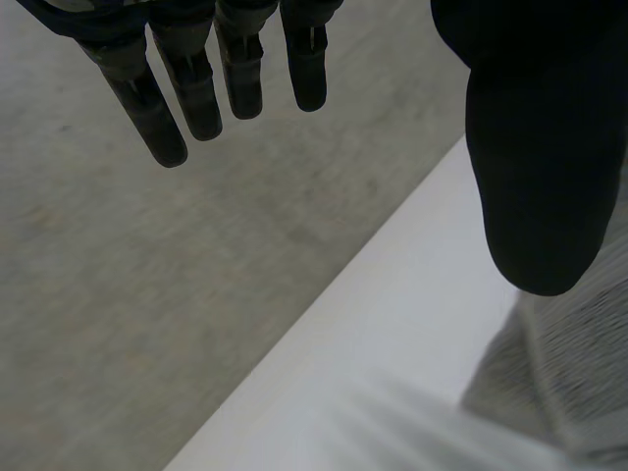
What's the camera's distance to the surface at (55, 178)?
That's 585 mm.
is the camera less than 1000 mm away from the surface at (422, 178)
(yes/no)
yes
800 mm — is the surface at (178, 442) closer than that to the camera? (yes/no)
yes
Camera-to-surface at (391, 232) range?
That's 702 mm.
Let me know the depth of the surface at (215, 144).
The surface at (215, 144) sits about 671 mm away.
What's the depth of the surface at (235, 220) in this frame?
Its depth is about 675 mm.
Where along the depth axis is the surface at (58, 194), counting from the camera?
Around 585 mm.
